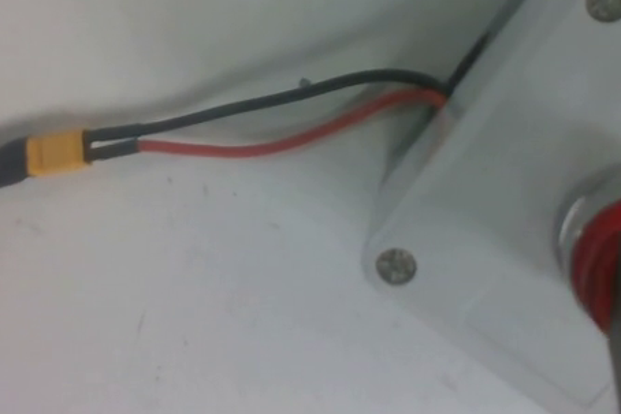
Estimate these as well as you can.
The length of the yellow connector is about 1.6 cm.
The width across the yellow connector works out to 1.0 cm.
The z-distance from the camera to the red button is 12.6 cm.
